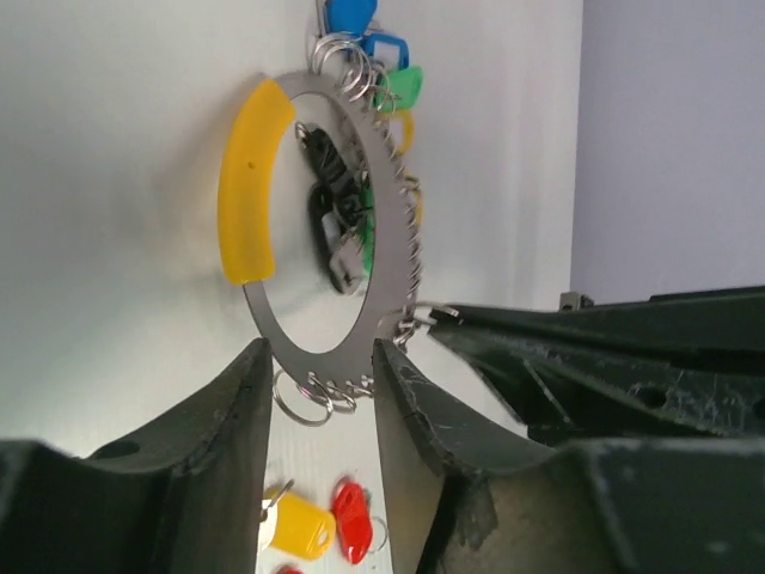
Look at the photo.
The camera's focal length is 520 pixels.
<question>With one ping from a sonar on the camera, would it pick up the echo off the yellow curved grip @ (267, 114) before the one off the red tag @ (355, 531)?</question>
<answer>yes</answer>
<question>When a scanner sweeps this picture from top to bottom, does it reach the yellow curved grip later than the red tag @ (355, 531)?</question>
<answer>no</answer>
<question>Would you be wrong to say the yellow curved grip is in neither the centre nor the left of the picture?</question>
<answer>yes</answer>
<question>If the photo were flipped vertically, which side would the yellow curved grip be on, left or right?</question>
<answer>left</answer>
